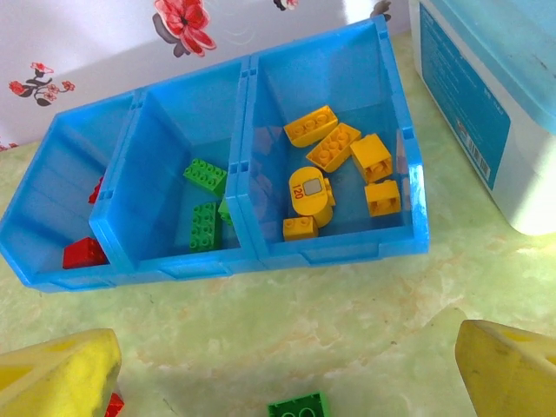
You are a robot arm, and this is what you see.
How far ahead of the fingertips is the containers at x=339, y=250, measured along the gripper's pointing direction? 19.4 centimeters.
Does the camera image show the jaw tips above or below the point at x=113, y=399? Above.
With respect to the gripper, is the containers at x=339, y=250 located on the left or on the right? Right.
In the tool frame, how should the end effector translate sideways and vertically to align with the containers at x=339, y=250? Right 5.1 centimeters, then down 9.1 centimeters.
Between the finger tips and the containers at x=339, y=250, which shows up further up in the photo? The containers at x=339, y=250.
